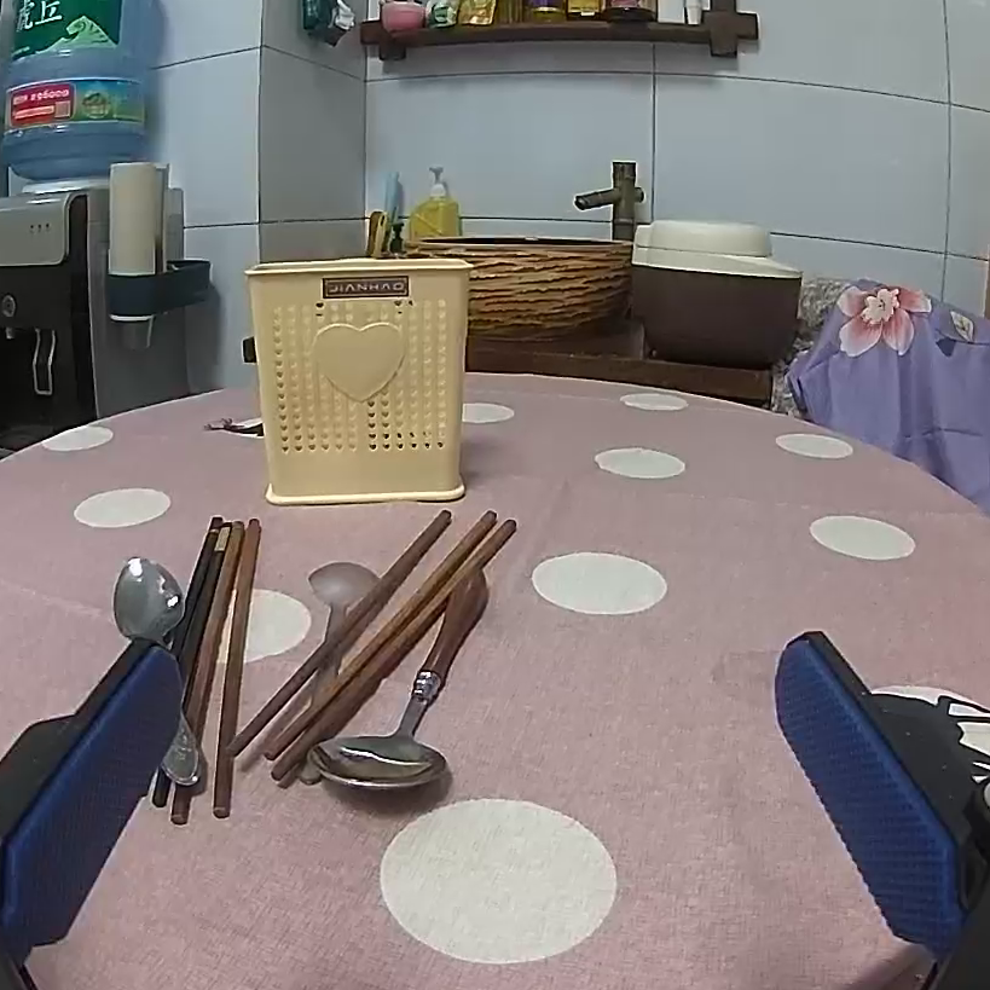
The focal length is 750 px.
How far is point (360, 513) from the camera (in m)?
0.473
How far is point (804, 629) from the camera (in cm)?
32.9
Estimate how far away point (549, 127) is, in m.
1.358
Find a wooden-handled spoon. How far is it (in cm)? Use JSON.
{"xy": [397, 737], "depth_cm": 25.8}
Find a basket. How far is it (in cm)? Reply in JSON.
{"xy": [536, 278], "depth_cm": 102.6}
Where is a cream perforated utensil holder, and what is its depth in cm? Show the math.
Position in the image: (365, 378)
Endpoints: (359, 260), (365, 501)
Size in the image = sqrt((365 - 359)^2 + (501 - 260)^2) = 241 px
Real size: about 15.7 cm
Depth = focal length * real size / size in the image = 750 * 15.7 / 241 = 48.9 cm
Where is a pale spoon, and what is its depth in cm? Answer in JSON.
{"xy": [339, 585], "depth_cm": 36.6}
